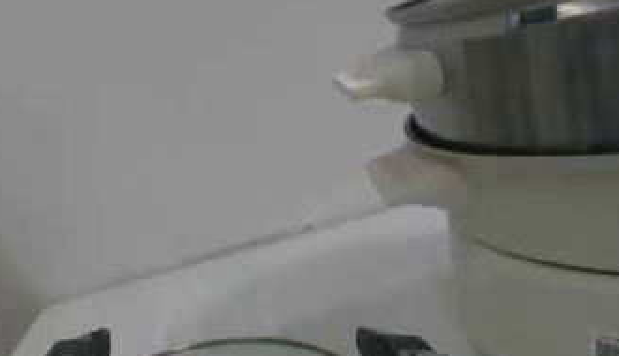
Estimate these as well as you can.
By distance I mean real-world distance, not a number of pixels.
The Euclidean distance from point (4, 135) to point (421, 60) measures 50.7cm.
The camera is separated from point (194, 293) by 61.2cm.
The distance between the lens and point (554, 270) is 31.2cm.
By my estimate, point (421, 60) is 32.4cm from the camera.
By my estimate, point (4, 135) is 64.4cm from the camera.
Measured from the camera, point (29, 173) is 65.7cm away.
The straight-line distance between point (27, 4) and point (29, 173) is 18.4cm.
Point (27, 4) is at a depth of 61.6cm.
